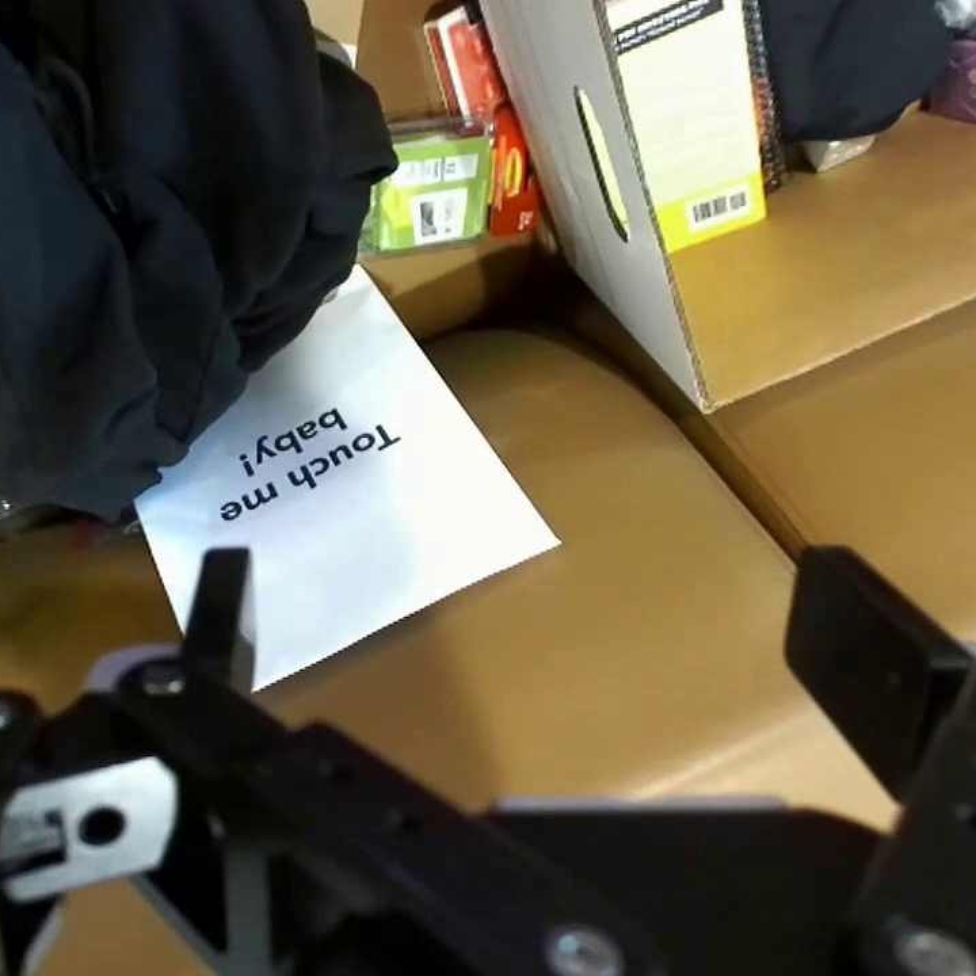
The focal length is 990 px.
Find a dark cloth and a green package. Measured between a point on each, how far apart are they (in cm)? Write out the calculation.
Dark cloth: at (851, 67), depth ≈ 70.3 cm
Green package: at (435, 197), depth ≈ 73.3 cm
Difference across the image ≈ 30.3 cm
Depth difference = 73.3 − 70.3 = 3.0 cm
Straight-line distance = √(difference across the image² + depth difference²) = √(30.3² + 3.0²) = 30.4 cm
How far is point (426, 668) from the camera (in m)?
0.562
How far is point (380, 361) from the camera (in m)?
0.700
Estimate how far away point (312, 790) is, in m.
0.089
